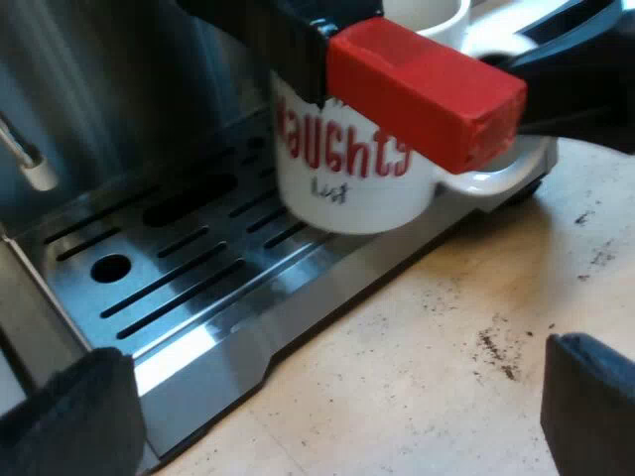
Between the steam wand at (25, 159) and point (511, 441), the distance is 0.257 m.
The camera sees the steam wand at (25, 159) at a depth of 0.280 m.
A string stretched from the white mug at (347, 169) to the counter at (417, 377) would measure 0.114 m.
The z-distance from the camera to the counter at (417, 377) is 0.298 m.
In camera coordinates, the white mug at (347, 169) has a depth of 0.249 m.
